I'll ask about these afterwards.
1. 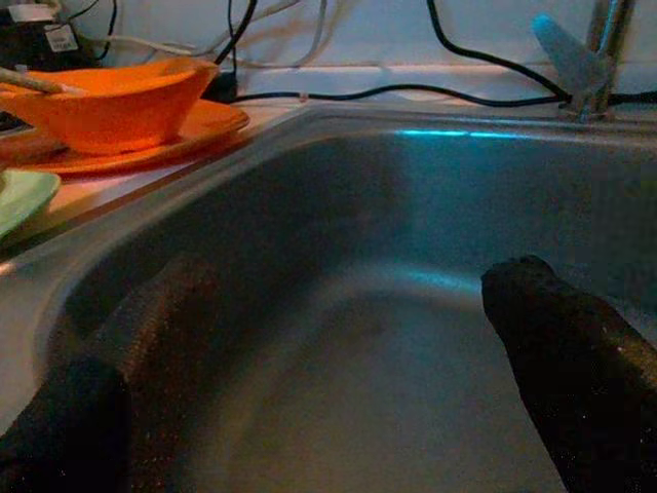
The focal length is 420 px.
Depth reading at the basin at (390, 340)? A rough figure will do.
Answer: The depth is 385 millimeters.
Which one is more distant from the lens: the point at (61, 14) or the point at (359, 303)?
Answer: The point at (61, 14) sits farther back.
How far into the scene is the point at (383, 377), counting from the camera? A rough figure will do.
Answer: It's about 353 millimeters away.
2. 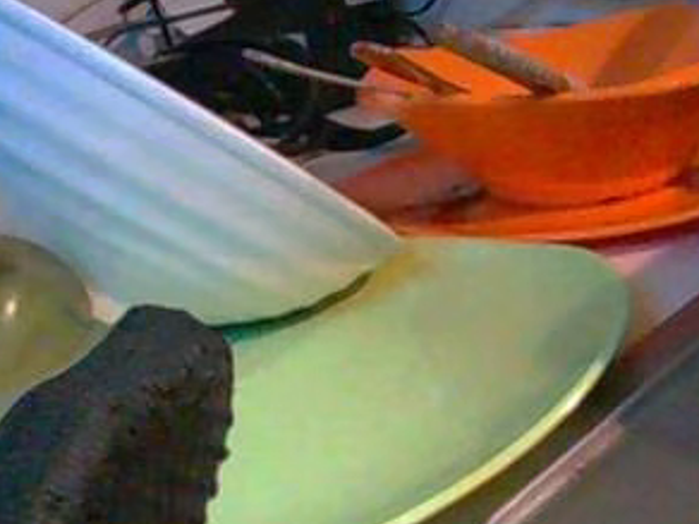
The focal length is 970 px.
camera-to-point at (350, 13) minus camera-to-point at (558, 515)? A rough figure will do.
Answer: Approximately 514 millimeters.
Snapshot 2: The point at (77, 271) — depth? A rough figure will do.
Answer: It's about 286 millimeters away.
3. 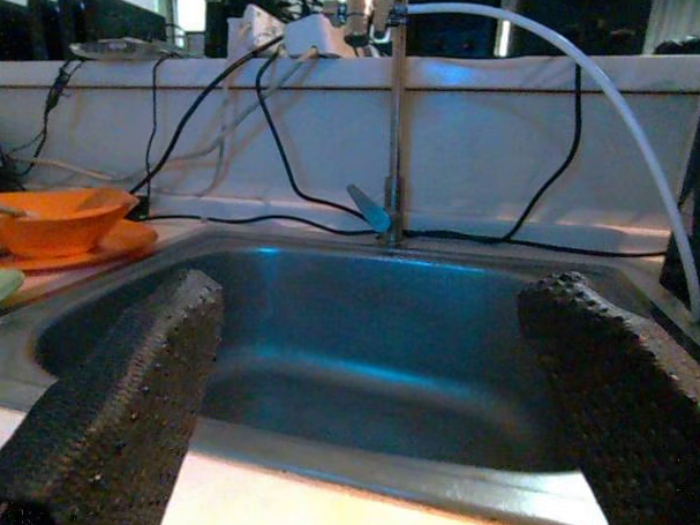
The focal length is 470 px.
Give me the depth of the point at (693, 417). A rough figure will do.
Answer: 61 millimeters or so.
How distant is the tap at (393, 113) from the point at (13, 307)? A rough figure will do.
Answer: Close to 441 millimeters.
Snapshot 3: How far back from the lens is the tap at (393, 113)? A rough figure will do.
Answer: Somewhere near 562 millimeters.
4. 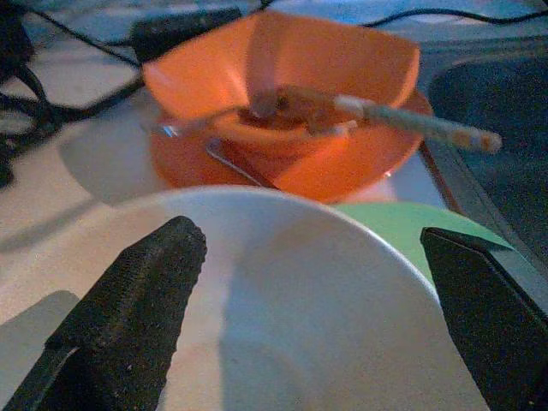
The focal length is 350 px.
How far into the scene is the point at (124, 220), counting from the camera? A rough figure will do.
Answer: It's about 132 millimeters away.
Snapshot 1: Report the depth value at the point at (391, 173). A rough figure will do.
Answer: Roughly 394 millimeters.
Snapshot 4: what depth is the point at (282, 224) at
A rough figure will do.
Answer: It's 142 millimeters away.
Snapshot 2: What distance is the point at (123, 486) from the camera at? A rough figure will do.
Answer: Around 74 millimeters.
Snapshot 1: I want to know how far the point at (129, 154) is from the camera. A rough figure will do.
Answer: The camera is 346 millimeters from the point at (129, 154).
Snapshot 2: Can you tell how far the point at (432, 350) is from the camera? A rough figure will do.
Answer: Maybe 272 millimeters.
